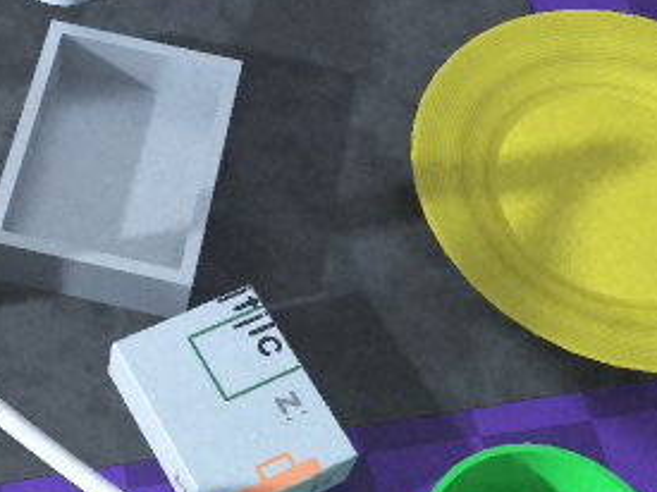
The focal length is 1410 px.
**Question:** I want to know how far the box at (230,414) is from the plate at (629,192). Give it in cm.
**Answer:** Straight line: 24.3 cm.

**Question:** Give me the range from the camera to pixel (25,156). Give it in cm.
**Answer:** Roughly 62.5 cm.

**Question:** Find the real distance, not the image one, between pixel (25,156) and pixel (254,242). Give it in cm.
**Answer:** approx 11.3 cm

